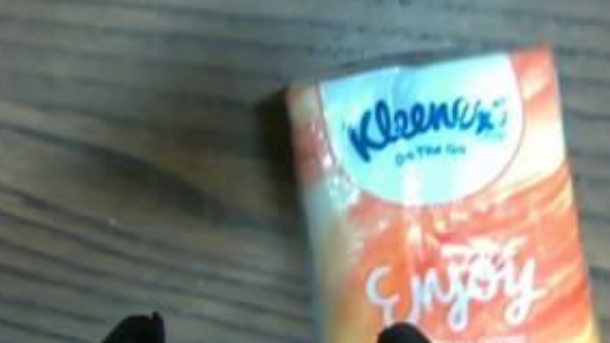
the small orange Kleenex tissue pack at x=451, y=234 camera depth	12.9 cm.
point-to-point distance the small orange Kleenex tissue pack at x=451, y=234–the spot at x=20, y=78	9.7 cm.
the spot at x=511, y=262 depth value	12.9 cm.
